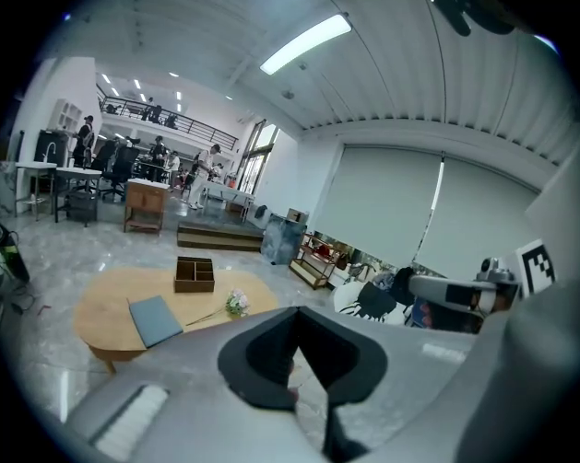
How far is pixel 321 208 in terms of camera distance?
2570mm

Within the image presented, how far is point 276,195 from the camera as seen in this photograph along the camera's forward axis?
3.37 metres

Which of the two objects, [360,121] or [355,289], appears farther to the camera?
[360,121]

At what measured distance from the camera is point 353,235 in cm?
210.4

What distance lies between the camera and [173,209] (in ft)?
8.23

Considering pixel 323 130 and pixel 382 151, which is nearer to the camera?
pixel 382 151

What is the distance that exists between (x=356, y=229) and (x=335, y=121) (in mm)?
2133

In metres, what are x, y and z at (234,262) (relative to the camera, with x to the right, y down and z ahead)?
(-0.808, 0.454, 1.923)

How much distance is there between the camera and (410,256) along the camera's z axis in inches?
58.75

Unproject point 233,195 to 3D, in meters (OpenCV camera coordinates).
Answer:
(-1.447, -0.930, 3.397)

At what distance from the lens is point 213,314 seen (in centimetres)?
50.9

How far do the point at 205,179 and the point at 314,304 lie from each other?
346.9 centimetres

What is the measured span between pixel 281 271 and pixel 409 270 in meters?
1.86

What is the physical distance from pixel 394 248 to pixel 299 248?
1532mm

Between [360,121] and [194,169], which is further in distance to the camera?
[194,169]

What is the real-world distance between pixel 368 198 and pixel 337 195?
55.2 cm

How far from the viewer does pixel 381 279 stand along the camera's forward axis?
151.2 centimetres

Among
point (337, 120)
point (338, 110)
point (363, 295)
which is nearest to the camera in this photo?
point (363, 295)

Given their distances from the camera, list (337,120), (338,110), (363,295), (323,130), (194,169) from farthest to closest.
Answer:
(194,169)
(323,130)
(337,120)
(338,110)
(363,295)

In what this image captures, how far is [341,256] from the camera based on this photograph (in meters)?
1.99

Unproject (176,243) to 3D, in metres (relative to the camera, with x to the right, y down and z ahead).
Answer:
(-1.705, 0.168, 1.760)

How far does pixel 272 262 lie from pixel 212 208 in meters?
2.77

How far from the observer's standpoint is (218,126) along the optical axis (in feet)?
13.44
